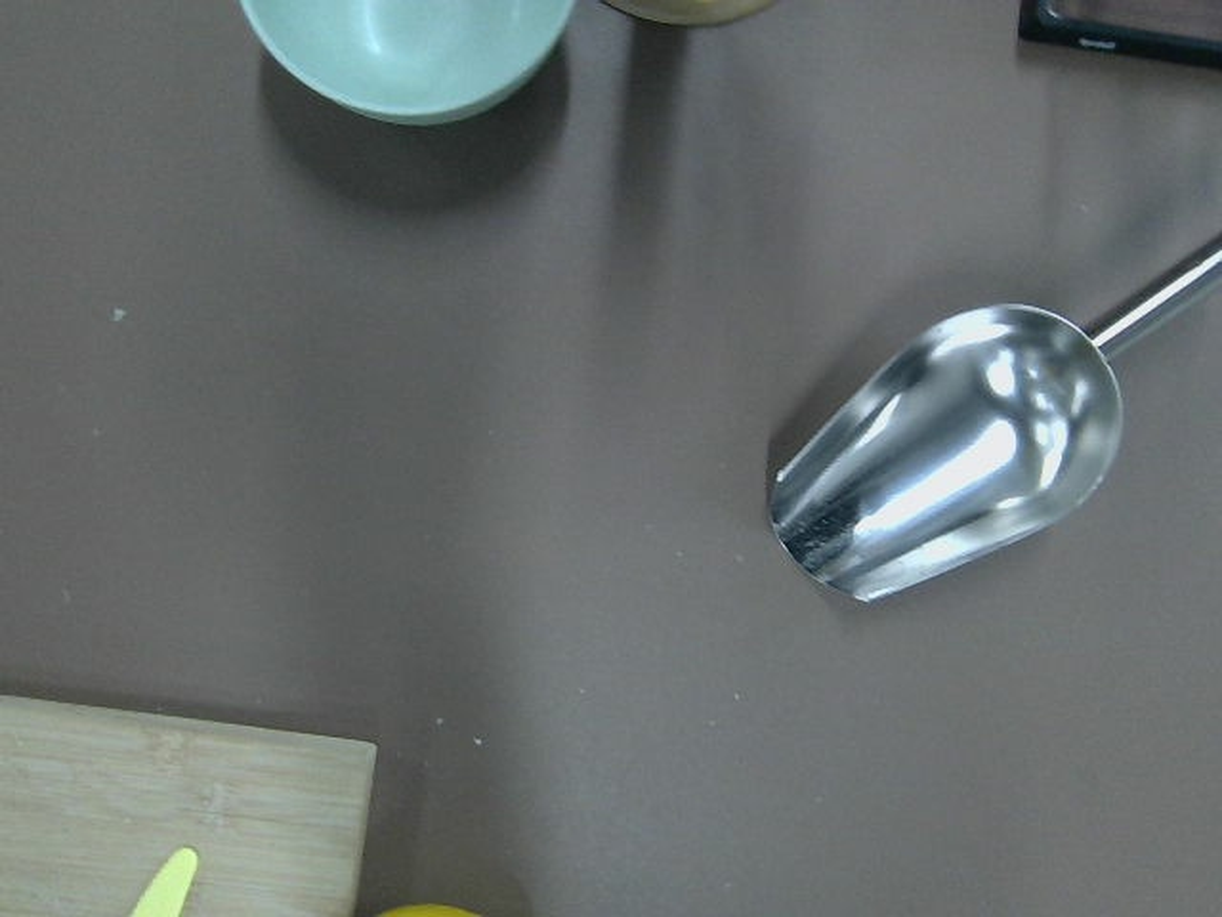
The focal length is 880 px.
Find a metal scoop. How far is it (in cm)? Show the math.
Position in the image: (982, 434)
Edge pixels: (965, 313), (1057, 519)
Size in pixels = sqrt((1057 - 965)**2 + (519 - 313)**2) = 226 px
Real size ~ 9.5 cm
Depth = focal length * real size / size in pixels = 880 * 9.5 / 226 = 37.0 cm
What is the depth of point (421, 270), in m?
0.393
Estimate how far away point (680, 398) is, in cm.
39.8
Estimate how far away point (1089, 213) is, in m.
0.406
